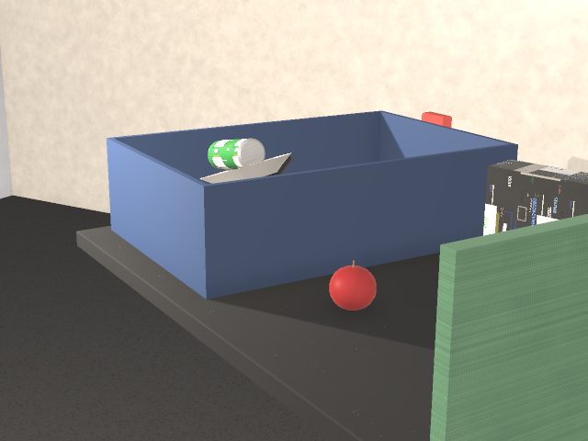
Q1. Which is more close to camera, the plate @ x=249, y=171 or the point at x=264, y=385? Answer in JSON.
A1. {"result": "point at x=264, y=385"}

Q2. Report the depth value at the point at x=58, y=41. (Unit: metres) Answer in JSON.
A2. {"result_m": 5.0}

Q3. What's the z-distance of the can @ x=235, y=153 from the camera? (Unit: metres) Answer in JSON.
A3. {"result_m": 1.6}

Q4. How far is the point at x=265, y=310 from where the picture was taken? (Unit: metres) Answer in JSON.
A4. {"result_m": 1.3}

